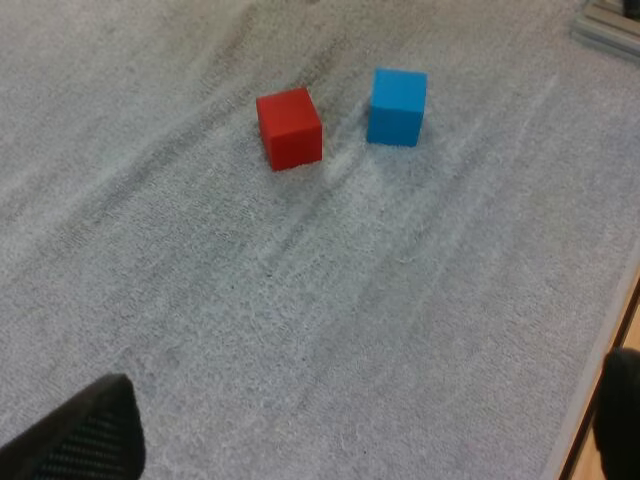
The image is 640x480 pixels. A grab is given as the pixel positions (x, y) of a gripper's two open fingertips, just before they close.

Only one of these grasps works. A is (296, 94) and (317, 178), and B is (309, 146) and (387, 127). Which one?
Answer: A

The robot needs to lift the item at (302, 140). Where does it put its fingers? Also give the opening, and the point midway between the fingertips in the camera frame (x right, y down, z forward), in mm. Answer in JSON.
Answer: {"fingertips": [[250, 147], [329, 128]], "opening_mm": 61, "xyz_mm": [-32, -84, 454]}

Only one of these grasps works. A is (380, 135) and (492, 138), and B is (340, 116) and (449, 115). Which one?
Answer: B

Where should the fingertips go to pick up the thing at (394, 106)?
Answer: [[356, 113], [435, 120]]

